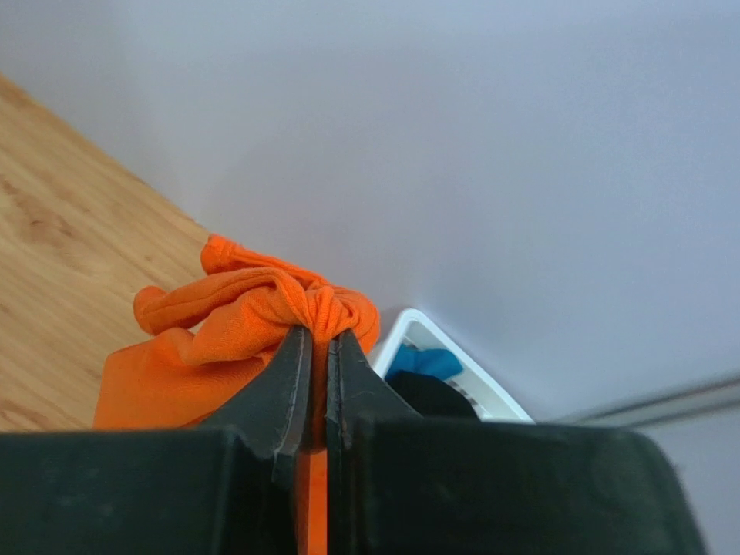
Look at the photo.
> what is distance of pixel 674,327 to the camera
The camera is separated from pixel 674,327 by 57.0 centimetres.
> what is distance of pixel 593,408 to the camera
The camera is separated from pixel 593,408 by 70.0 centimetres.
> what is distance of pixel 154,136 to the camera
The camera is separated from pixel 154,136 by 62.8 centimetres.
> what is distance of pixel 21,311 to the camera
The camera is separated from pixel 21,311 by 52.9 centimetres.
> what is distance of pixel 600,351 to the camera
The camera is separated from pixel 600,351 by 62.8 centimetres.
> what is distance of pixel 42,352 to the camera
The camera is separated from pixel 42,352 by 52.5 centimetres.
> Estimate, in the real 3D scene, the distance from pixel 600,351 to pixel 674,327.
A string stretched from pixel 600,351 to pixel 674,327 would measure 8.5 centimetres.
> Please tell me the depth of pixel 398,368 as seen from the camera.
The camera is separated from pixel 398,368 by 62.8 centimetres.
